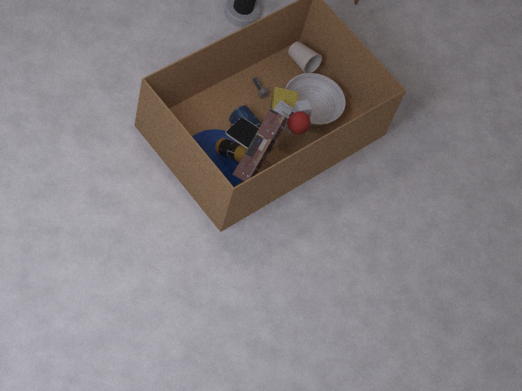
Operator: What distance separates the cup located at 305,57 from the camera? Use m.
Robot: 3.50 m
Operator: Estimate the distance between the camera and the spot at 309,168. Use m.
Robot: 3.32 m
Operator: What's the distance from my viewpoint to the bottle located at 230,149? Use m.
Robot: 3.30 m
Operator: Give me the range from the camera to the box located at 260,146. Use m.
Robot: 3.19 m
